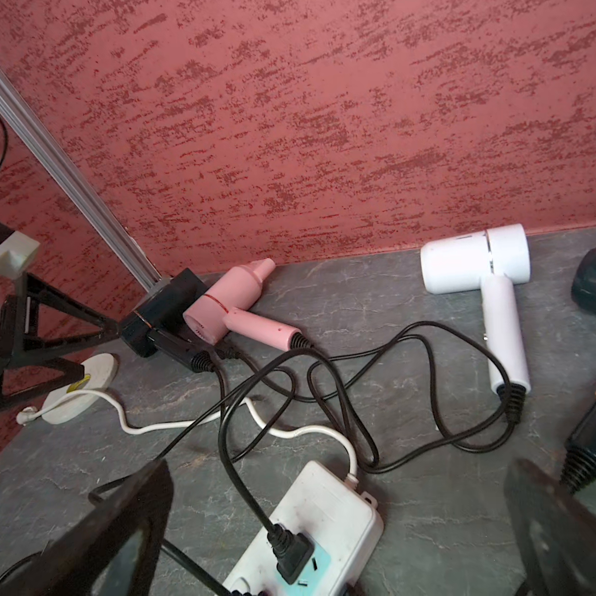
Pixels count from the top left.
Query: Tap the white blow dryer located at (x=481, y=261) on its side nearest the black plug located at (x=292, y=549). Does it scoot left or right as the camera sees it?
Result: right
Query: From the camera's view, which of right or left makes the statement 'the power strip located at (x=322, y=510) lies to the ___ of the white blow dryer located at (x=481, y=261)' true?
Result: left
